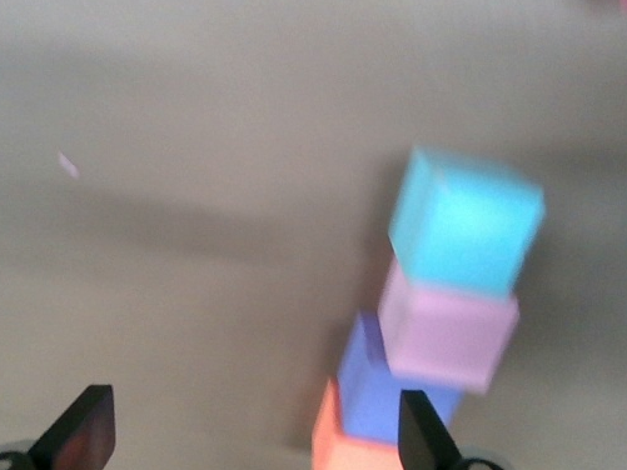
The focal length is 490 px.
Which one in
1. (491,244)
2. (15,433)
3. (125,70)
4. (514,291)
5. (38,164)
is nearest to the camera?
(491,244)

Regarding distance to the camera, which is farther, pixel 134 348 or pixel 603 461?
pixel 603 461

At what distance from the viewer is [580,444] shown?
38.9 centimetres

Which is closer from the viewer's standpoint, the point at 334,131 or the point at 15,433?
the point at 334,131

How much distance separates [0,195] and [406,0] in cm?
28.7

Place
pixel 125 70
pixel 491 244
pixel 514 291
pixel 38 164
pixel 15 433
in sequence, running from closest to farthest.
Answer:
pixel 491 244, pixel 125 70, pixel 38 164, pixel 514 291, pixel 15 433

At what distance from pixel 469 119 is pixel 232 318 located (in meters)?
0.21

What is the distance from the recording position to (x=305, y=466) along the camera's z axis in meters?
0.40

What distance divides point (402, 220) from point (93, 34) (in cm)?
21.8

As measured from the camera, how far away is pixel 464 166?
0.31m

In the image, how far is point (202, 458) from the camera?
40.0 centimetres

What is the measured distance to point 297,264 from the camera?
33.3 cm

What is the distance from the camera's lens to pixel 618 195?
314mm

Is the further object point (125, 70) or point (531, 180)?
point (531, 180)

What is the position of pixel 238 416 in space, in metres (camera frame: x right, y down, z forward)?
(-0.060, 0.145, 0.383)

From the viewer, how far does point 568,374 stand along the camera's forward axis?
1.198ft

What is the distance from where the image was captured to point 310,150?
0.30m

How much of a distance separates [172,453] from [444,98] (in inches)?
13.60

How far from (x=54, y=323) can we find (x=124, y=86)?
0.613 ft

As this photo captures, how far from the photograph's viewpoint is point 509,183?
1.008 feet

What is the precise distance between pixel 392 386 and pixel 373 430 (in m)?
0.04

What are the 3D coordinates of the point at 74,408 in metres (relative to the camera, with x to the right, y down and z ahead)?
(-0.065, 0.047, 0.128)

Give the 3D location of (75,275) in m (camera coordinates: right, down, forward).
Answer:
(-0.170, 0.029, 0.338)
